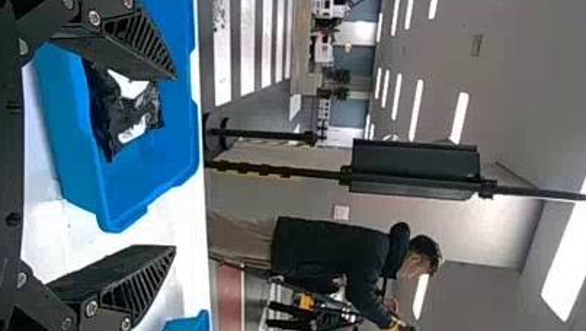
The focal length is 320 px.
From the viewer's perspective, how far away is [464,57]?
167.94 inches

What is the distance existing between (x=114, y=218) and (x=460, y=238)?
9.367 ft

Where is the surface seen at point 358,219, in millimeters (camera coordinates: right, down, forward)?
(562, 470, 2727)

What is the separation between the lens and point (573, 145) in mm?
2221

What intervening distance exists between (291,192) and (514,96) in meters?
2.320

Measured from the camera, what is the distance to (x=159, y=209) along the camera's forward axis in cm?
58.9

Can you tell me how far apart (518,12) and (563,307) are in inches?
104.04

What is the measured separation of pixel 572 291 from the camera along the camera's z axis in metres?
2.102

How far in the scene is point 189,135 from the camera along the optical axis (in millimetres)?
522

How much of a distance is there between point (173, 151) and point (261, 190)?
89.42 inches

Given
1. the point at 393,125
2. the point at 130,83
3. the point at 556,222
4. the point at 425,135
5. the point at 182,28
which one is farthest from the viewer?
the point at 393,125

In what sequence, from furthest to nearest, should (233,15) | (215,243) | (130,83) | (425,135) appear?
(425,135), (233,15), (215,243), (130,83)

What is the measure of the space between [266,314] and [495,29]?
5.599 m

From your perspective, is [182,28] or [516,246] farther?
[516,246]

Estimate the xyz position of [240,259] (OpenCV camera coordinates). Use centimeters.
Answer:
(-28.9, 51.7, 173.4)

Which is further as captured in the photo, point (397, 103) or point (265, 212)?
point (397, 103)

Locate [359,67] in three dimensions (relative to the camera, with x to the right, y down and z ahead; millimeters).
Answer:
(1644, -2423, 7744)

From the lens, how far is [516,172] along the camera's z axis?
2.864m

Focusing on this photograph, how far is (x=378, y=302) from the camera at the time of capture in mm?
1460

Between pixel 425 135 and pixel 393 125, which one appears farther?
pixel 393 125

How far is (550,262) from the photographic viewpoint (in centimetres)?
233.9

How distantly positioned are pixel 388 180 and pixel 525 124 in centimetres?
188.2

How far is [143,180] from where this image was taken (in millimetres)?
444
